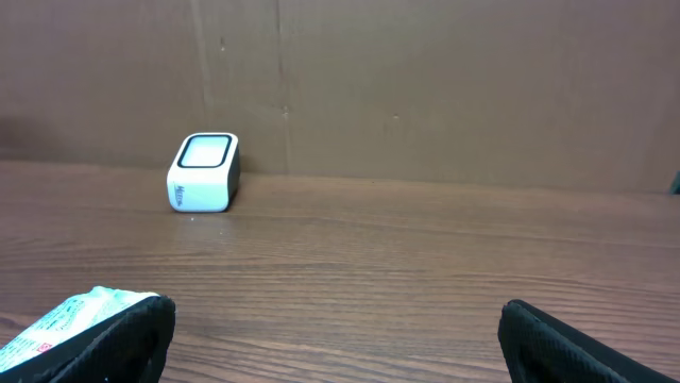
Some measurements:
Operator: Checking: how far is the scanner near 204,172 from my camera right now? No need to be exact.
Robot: ~0.49 meters
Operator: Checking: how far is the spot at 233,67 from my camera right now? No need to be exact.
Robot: ~0.58 meters
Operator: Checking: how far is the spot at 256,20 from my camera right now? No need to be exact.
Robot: ~0.55 meters
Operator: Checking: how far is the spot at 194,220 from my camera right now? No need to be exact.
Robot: ~0.49 meters
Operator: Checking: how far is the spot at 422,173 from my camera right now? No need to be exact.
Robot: ~0.61 meters
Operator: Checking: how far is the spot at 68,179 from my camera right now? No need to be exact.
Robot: ~0.63 meters
